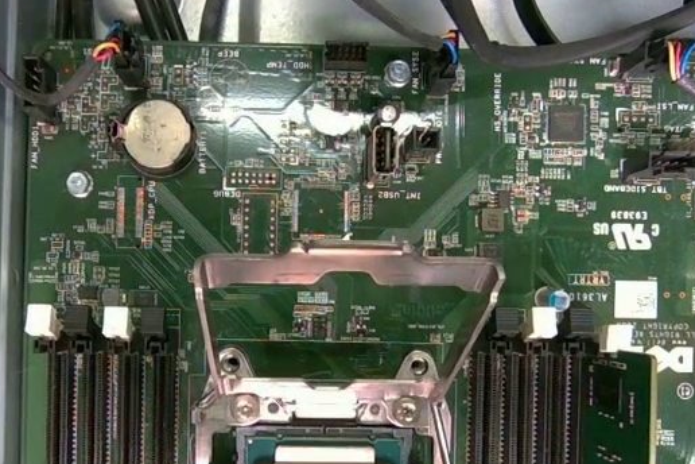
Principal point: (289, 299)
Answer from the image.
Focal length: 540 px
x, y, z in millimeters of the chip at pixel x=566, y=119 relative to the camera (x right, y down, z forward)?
(84, -54, 160)
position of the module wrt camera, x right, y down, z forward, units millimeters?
(84, -35, 160)
